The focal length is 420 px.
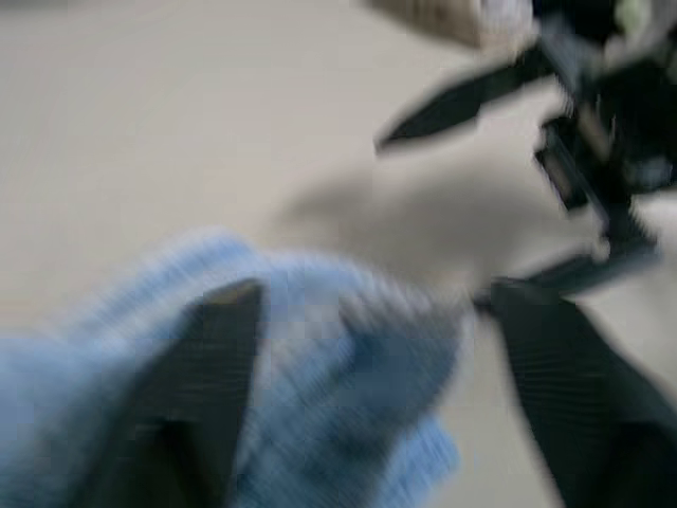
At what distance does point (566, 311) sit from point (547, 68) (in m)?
0.14

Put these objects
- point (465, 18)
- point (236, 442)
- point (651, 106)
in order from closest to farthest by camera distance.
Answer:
point (236, 442)
point (651, 106)
point (465, 18)

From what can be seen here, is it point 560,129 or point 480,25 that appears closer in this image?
point 560,129

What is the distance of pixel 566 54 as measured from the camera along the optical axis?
17.0 cm

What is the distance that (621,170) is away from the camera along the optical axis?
0.478ft

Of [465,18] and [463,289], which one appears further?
[465,18]

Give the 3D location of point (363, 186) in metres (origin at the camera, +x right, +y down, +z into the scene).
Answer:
(0.013, -0.037, 0.231)

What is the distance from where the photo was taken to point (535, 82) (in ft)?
0.59

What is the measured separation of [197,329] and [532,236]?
0.20 m

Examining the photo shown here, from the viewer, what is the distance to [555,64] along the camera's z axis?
170mm

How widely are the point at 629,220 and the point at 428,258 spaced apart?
0.08m

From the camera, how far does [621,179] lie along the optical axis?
14.9cm

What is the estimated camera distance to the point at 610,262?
14.7 cm

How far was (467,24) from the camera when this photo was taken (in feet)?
1.40

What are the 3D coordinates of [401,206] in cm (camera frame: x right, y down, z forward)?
(3.3, -2.6, 22.4)

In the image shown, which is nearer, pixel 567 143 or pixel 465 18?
pixel 567 143

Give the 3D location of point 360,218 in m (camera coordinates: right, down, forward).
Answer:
(0.010, -0.019, 0.214)

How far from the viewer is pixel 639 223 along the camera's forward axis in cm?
14.9

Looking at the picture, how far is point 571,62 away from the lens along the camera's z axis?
16.8 centimetres

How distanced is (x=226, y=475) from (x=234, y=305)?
32 mm

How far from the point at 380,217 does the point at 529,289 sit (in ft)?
0.42

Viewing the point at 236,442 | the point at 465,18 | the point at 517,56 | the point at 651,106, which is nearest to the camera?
the point at 236,442

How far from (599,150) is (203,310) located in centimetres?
14.9
